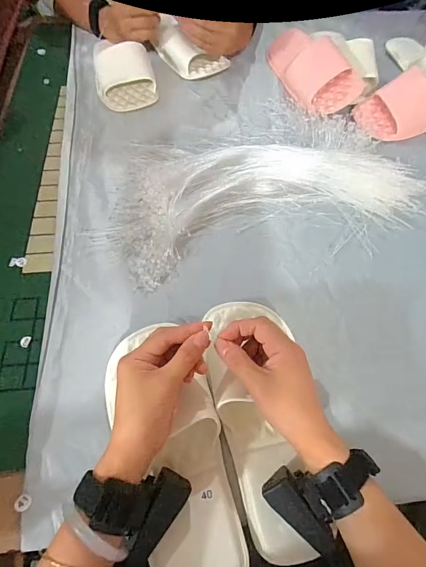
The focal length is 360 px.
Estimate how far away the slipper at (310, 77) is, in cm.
65.5
